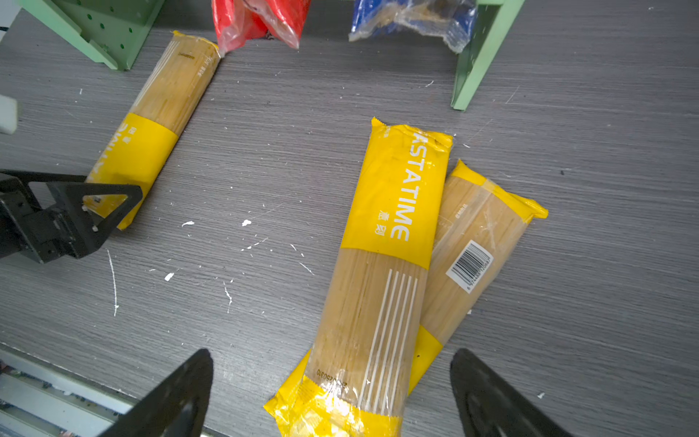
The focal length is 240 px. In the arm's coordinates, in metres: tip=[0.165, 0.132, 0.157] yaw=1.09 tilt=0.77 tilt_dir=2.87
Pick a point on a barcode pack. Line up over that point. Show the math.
Barcode pack: at (476, 242)
Where the gripper would land: (357, 327)
Offset right in the picture ≈ 0.106 m
Offset up in the picture ≈ 0.065 m
Picture right, in the arm's axes = (cos(yaw), sin(yaw)) = (cos(1.09), sin(1.09)) = (0.462, 0.887)
Picture up, in the arm's axes = (-sin(yaw), cos(yaw)) = (-0.887, 0.462)
Move = offset right * picture right + offset up * picture up = 0.106 * (0.462, 0.887) + 0.065 * (-0.887, 0.462) = (-0.009, 0.124) m
New position = tip + move = (0.165, 0.132) + (-0.009, 0.124) = (0.156, 0.256) m
Length of the move = sqrt((-0.009)^2 + 0.124^2) = 0.124 m
Lined up to begin with (within 0.02 m)? 0.124 >= 0.02, so no
